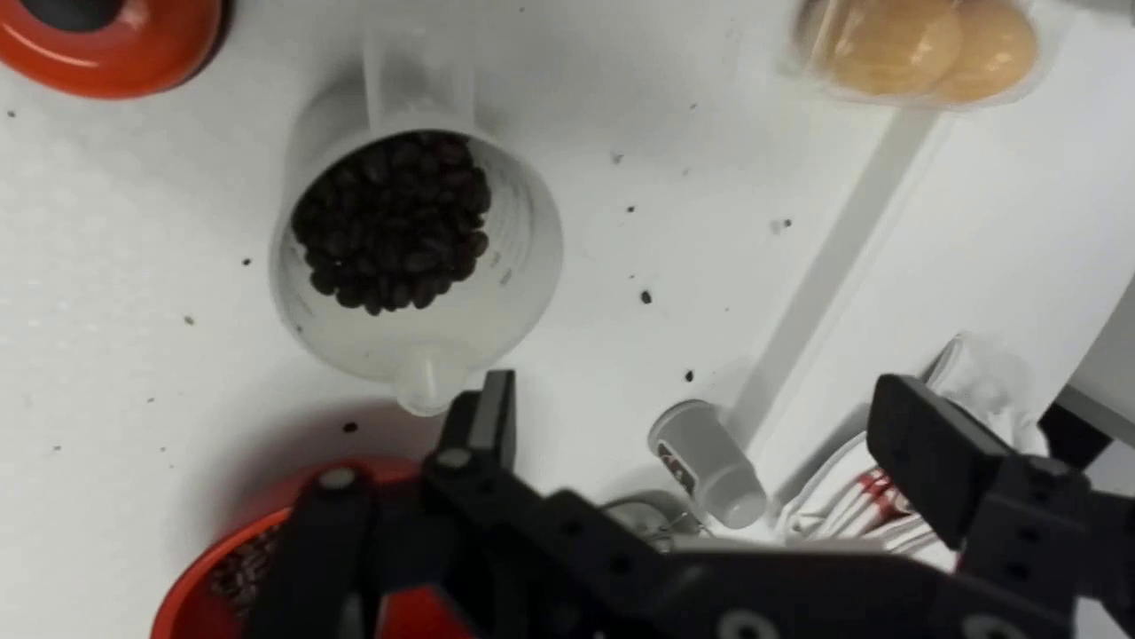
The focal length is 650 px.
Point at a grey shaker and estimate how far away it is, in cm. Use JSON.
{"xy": [708, 461], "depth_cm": 36.1}
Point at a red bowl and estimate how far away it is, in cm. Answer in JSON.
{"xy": [182, 582], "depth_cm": 24.4}
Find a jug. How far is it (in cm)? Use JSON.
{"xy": [524, 240], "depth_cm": 21.3}
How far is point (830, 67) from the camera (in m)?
0.269
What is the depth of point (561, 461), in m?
0.379
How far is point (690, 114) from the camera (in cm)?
29.2
